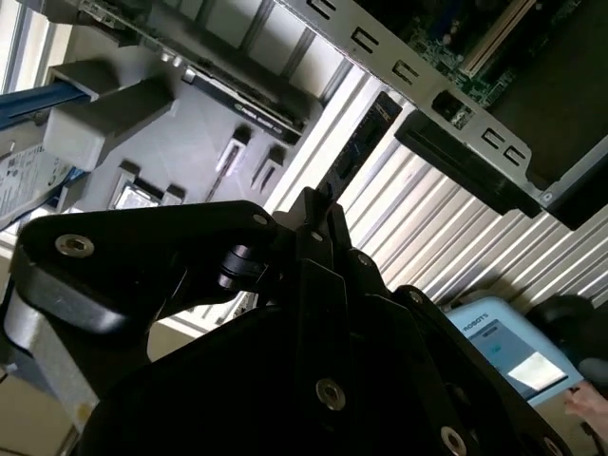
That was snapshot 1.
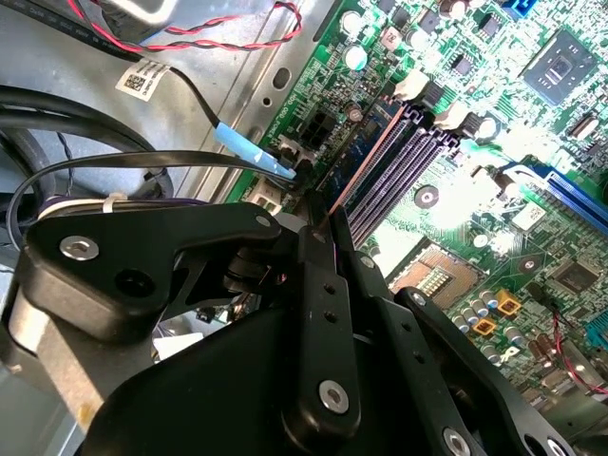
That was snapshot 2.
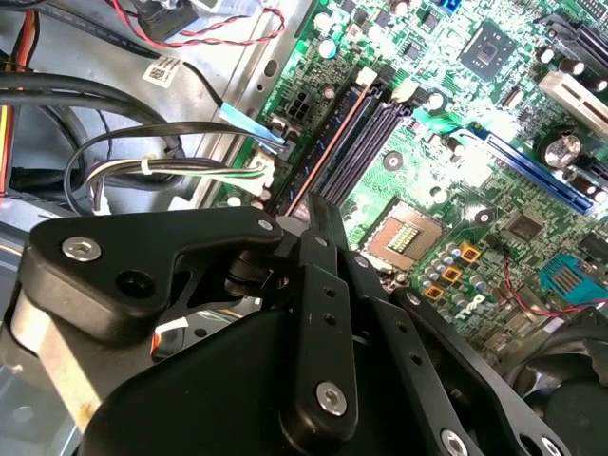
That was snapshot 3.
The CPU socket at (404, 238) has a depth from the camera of 0.247 m.
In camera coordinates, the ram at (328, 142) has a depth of 0.184 m.
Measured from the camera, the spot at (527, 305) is 0.269 m away.
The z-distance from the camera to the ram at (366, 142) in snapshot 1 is 0.142 m.
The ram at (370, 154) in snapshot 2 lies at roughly 0.151 m from the camera.
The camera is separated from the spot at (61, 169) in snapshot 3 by 0.221 m.
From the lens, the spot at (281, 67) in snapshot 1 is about 0.317 m away.
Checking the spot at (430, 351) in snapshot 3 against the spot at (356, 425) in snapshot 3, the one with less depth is the spot at (356, 425) in snapshot 3.
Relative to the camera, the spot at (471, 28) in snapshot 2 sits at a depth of 0.144 m.
